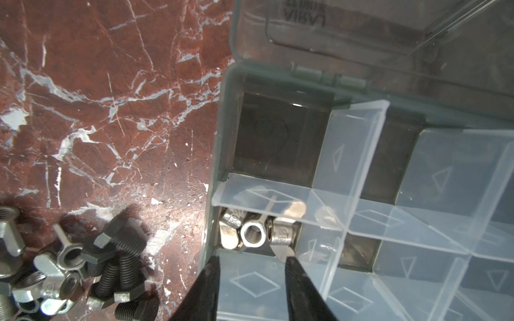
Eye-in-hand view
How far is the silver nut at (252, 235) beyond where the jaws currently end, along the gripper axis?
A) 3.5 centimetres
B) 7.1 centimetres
A
